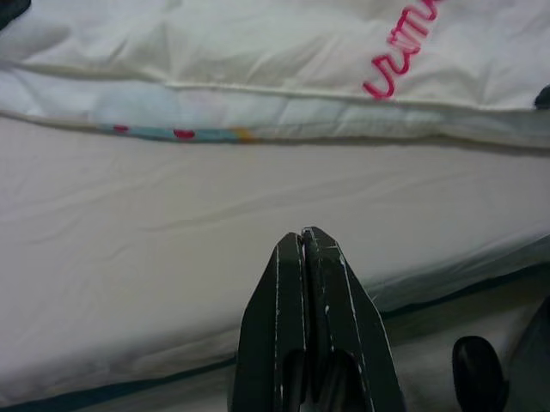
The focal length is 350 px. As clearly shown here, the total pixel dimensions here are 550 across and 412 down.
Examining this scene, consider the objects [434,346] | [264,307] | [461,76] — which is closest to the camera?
[264,307]

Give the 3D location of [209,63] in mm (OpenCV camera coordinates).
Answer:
(-47, -96, 232)

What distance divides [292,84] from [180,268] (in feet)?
0.474

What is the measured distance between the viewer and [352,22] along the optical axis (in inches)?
9.10

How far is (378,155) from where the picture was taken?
0.259m

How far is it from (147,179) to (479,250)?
24.1cm

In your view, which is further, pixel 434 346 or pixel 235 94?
pixel 434 346

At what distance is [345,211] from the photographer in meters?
0.247

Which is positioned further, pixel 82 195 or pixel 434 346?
pixel 434 346

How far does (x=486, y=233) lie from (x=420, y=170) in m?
0.065

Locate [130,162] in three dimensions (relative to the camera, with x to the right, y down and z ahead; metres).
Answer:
(-0.108, -0.032, 0.251)

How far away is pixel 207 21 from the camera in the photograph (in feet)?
0.768

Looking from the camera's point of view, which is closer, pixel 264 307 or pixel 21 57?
pixel 264 307

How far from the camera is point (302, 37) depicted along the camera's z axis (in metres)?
0.230

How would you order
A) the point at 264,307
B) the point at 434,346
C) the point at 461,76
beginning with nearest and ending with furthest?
the point at 264,307 < the point at 461,76 < the point at 434,346

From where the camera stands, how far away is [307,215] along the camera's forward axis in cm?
24.4

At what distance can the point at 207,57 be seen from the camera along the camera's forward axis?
0.760 feet

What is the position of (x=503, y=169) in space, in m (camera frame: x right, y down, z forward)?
(0.172, -0.029, 0.266)

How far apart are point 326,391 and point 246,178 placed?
193mm

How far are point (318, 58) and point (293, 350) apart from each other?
0.207 meters

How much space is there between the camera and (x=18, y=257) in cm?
23.1

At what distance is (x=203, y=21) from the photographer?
9.21 inches

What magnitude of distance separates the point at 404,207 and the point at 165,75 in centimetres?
19.0
